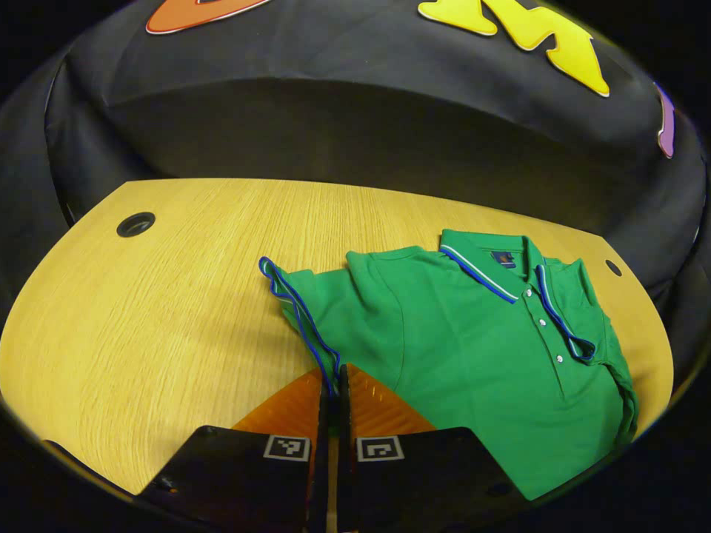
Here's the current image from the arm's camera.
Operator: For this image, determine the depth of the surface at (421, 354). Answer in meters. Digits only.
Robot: 0.141
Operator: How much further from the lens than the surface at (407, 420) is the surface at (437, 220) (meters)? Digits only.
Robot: 0.179
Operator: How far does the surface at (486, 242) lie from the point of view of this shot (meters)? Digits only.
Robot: 0.233
